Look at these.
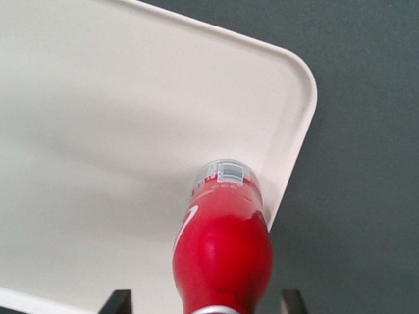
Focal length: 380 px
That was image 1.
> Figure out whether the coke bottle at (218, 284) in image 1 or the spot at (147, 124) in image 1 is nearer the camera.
the coke bottle at (218, 284) in image 1
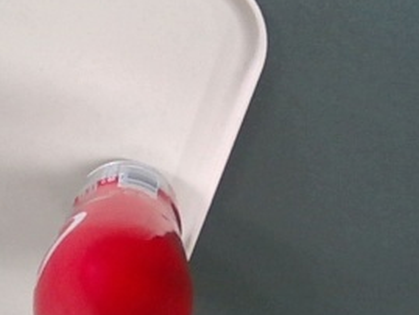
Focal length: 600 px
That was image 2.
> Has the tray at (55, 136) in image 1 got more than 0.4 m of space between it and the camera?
nope
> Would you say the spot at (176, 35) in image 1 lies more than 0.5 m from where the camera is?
nope
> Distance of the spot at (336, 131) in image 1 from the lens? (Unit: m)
roughly 0.283 m
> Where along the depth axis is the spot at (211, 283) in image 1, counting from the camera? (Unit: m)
roughly 0.142 m
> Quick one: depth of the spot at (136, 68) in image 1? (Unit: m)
roughly 0.277 m
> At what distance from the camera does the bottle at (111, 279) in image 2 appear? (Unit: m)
roughly 0.161 m
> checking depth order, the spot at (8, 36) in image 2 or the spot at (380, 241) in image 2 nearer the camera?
the spot at (8, 36) in image 2
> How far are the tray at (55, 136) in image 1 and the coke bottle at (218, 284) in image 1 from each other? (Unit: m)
roughly 0.202 m
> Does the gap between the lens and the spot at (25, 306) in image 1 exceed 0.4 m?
nope
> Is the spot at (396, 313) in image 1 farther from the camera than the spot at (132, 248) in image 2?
yep
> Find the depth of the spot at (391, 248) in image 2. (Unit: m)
roughly 0.337 m
